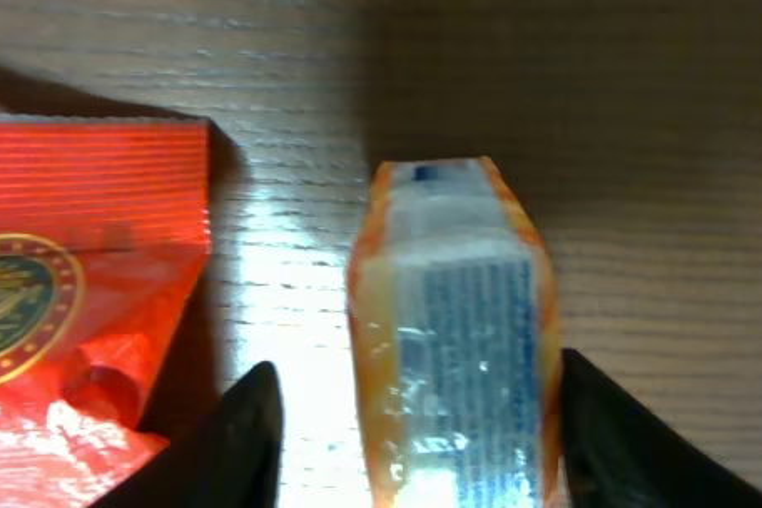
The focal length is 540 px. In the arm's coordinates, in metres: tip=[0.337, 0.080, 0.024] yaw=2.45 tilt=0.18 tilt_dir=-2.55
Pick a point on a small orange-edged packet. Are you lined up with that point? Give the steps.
Small orange-edged packet: at (453, 318)
Where the gripper would land: (405, 404)
Error right in the image: about 0.006 m
Error up in the image: about 0.026 m
Image right, in the arm's axes = (cos(yaw), sin(yaw)) = (cos(2.45), sin(2.45)) = (-0.770, 0.638)
Image up, in the arm's axes = (-sin(yaw), cos(yaw)) = (-0.638, -0.770)
Move = error right * image right + error up * image up = 0.006 * (-0.770, 0.638) + 0.026 * (-0.638, -0.770) = (-0.021, -0.016) m
Goal = tip + move = (0.337, 0.080) + (-0.021, -0.016) = (0.316, 0.064) m
Distance to move = sqrt((-0.021)^2 + (-0.016)^2) = 0.026 m
Lined up (within 0.02 m)? 0.026 >= 0.02, so no
